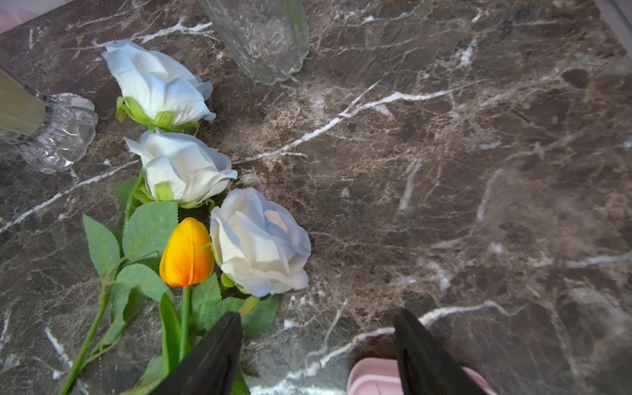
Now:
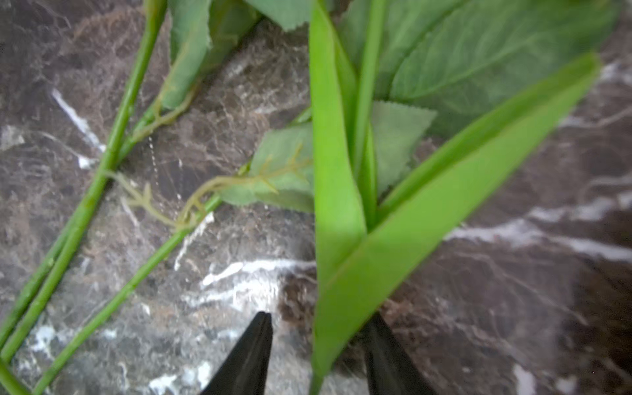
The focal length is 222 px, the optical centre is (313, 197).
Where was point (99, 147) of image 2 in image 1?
[68, 363]
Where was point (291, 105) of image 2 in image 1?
hidden
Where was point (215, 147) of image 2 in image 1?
[136, 355]
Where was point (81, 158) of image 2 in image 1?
[55, 372]
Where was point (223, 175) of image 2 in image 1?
[140, 373]
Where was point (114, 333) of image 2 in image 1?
out of view
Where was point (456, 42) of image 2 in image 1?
[223, 312]
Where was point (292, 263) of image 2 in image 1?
out of view
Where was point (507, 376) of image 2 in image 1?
out of view
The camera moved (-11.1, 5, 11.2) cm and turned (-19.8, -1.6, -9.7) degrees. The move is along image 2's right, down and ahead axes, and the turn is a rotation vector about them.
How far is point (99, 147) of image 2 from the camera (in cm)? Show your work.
Match in image 1: (68, 363)
Lens distortion: small, but non-square pixels can throw off triangulation
Depth ≈ 12.2 cm
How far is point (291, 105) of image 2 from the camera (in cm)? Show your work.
Match in image 1: hidden, so can't triangulate
Depth ≈ 9.8 cm
